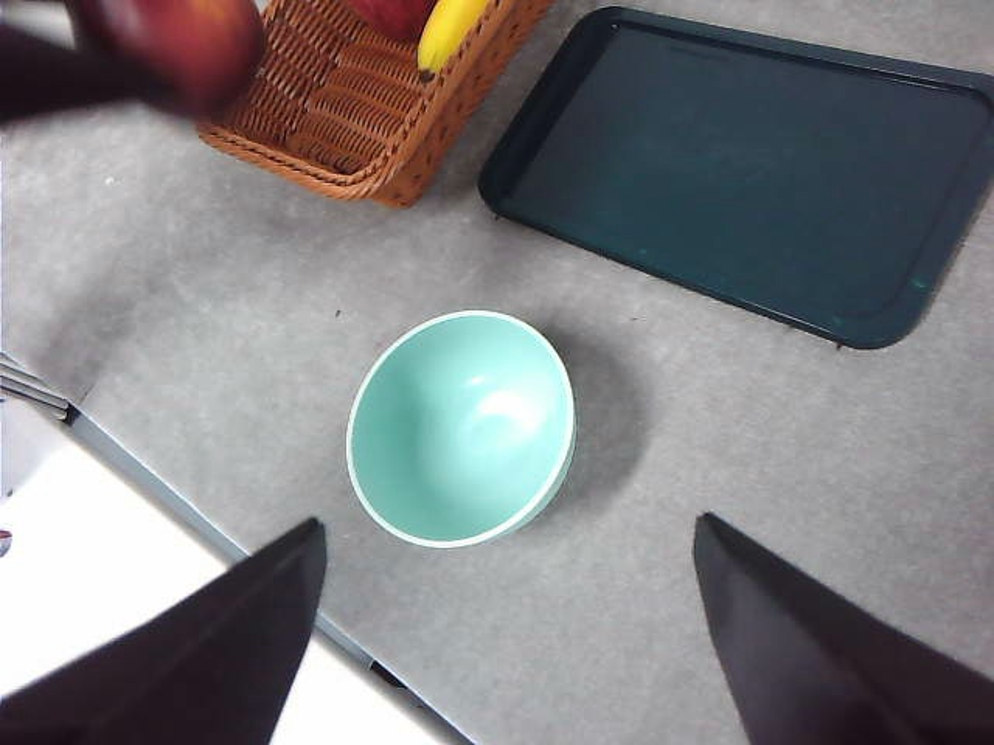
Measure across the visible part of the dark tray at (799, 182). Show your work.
True size ≈ 26.6 cm
Opposite edges: (544, 74), (965, 227)
Size in the image = √((965 - 544)² + (227 - 74)²) = 448 px
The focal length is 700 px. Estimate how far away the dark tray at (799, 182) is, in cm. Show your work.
Depth = focal length · true size / size in the image = 700 · 26.6 / 448 = 41.6 cm
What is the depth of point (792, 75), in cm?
40.5
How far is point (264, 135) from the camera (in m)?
0.520
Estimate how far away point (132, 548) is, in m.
0.449
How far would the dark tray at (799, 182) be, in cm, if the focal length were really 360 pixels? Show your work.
Depth = focal length · true size / size in the image = 360 · 26.6 / 448 = 21.4 cm
